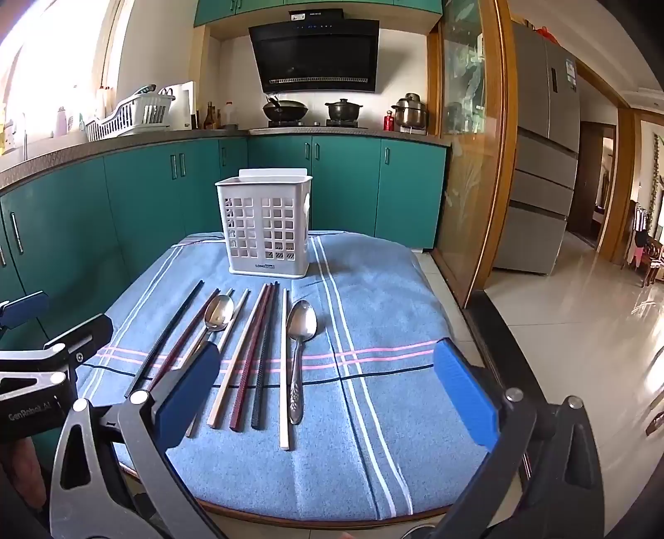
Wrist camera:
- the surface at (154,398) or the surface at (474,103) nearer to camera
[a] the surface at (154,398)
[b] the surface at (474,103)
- [a] the surface at (154,398)
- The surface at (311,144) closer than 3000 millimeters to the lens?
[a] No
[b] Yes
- [b] Yes
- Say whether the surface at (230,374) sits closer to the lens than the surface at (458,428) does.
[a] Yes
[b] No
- [b] No
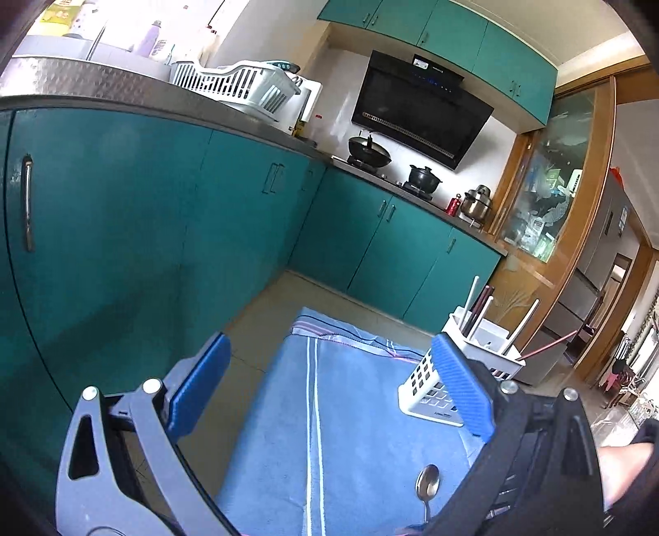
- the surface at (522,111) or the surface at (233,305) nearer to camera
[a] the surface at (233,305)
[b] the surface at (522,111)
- [a] the surface at (233,305)
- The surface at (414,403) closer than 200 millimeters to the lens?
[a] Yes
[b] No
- [b] No
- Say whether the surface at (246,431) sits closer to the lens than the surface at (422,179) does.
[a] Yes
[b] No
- [a] Yes
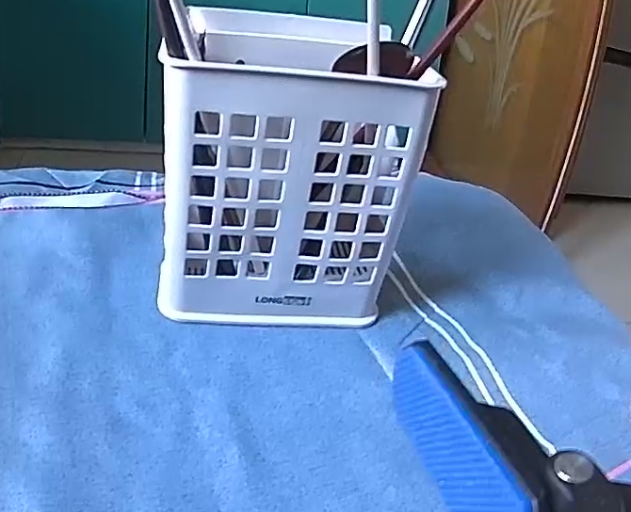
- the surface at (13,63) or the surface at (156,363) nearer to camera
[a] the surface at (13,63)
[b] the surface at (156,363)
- [b] the surface at (156,363)
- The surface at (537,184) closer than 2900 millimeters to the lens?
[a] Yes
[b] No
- [a] Yes
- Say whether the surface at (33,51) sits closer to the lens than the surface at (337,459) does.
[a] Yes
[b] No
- [b] No
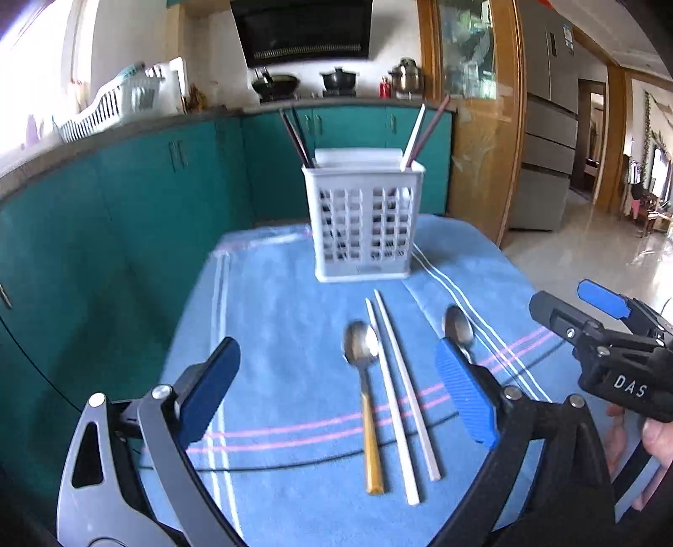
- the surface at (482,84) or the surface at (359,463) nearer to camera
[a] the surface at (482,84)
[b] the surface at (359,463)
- [b] the surface at (359,463)
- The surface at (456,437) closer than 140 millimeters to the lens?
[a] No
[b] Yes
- [a] No
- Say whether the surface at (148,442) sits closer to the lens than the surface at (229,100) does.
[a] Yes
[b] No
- [a] Yes
